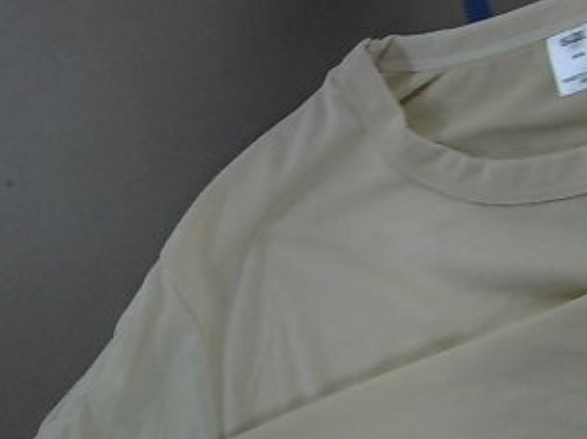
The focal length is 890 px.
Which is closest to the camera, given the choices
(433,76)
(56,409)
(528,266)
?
(528,266)

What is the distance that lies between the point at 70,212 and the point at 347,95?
0.569 ft

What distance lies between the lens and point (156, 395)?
431 mm

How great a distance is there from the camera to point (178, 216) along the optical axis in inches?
17.13

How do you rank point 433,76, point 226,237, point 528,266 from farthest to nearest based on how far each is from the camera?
point 226,237 → point 433,76 → point 528,266

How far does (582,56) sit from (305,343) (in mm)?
167

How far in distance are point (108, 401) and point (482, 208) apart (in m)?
0.209

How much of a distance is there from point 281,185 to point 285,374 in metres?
0.083

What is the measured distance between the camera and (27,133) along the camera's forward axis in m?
0.492

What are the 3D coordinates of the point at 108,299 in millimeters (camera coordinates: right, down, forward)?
(-93, 40, 454)

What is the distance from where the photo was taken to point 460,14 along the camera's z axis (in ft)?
1.205

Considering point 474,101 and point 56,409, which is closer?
point 474,101

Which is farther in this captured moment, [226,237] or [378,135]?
[226,237]

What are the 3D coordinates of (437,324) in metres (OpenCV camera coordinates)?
(0.058, 0.042, 0.363)

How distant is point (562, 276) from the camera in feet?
1.112

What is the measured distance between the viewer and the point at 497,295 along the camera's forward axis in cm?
35.1

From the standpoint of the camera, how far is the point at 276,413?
0.400 m

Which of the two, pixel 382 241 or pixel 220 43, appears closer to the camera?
pixel 382 241

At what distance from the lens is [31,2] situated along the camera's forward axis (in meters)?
0.498

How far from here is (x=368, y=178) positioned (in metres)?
0.380

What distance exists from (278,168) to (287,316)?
6.6 cm

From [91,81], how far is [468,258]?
0.751 ft

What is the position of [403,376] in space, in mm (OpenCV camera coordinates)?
(44, 63, 367)
